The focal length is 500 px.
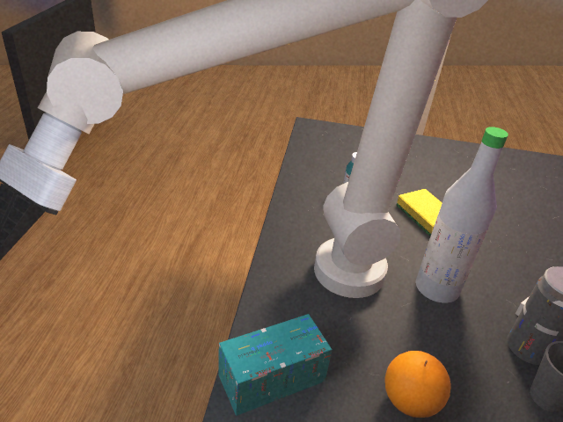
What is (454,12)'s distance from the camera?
56.7 cm

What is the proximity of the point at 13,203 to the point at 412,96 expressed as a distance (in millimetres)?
548

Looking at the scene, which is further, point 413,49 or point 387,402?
point 387,402

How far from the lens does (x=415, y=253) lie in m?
0.930

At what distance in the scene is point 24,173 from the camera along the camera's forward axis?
0.667 m

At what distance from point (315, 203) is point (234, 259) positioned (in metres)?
0.972

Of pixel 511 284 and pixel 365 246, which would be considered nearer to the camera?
pixel 365 246

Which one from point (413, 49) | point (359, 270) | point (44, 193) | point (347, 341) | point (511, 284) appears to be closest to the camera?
point (413, 49)

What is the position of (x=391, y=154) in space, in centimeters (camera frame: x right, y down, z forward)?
(15.1, -7.8, 69.0)

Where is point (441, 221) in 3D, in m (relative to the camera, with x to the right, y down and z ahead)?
(0.246, 0.017, 0.769)

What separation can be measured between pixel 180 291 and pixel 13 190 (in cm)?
115.1

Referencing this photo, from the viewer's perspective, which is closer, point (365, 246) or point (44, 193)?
point (44, 193)

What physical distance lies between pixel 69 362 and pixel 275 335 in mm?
1113

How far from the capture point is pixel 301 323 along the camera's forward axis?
68.3 centimetres

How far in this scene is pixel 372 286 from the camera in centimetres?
81.6

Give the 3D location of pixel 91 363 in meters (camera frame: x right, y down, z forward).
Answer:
(-0.583, 0.467, 1.528)

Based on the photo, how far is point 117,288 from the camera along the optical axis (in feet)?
5.834

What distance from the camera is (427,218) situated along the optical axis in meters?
0.977

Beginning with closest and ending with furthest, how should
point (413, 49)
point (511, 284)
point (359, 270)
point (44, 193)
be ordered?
point (413, 49)
point (44, 193)
point (359, 270)
point (511, 284)

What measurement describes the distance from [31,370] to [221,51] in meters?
1.289

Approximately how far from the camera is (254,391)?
628 mm

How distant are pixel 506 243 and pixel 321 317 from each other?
43.4 centimetres

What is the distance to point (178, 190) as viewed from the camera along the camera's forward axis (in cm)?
228.5
